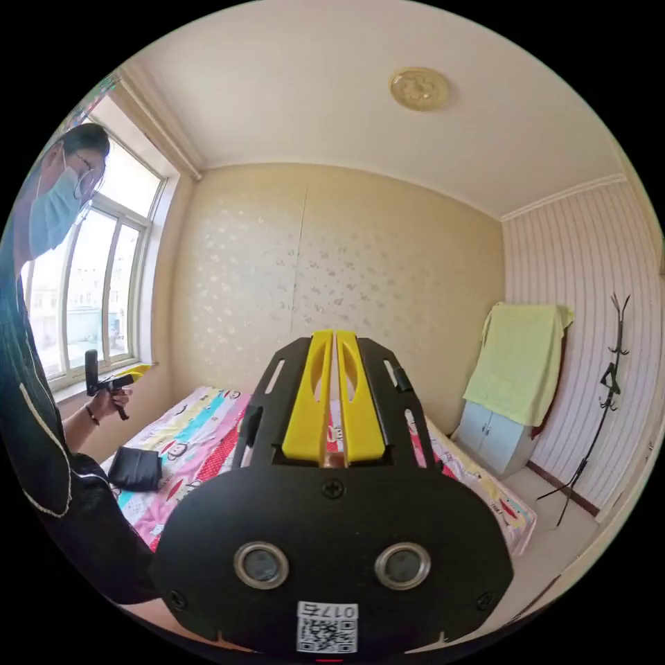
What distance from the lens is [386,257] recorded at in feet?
6.244

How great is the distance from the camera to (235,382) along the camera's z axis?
1.944 m

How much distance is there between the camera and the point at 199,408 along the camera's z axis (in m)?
1.413

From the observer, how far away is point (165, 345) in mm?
1757

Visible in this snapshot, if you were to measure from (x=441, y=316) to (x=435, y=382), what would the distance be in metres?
0.792

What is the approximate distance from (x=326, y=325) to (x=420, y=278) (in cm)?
117.3

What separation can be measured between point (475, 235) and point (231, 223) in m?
3.089

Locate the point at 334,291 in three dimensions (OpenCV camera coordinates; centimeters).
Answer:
(3.5, -46.6, 191.1)

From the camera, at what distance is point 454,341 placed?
2038mm

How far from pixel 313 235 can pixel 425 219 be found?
1.366 meters

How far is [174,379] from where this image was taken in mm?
1888

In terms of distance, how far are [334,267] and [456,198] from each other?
2070mm

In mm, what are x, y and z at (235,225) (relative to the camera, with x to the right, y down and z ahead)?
(-1076, -1262, 1784)

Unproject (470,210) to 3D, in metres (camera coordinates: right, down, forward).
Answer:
(1.944, -1.777, 1.890)

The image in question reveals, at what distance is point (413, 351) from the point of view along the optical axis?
79.37 inches

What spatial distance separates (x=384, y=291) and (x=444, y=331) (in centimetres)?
87.8

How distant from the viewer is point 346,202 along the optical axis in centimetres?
182.5

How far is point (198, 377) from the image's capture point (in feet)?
6.269
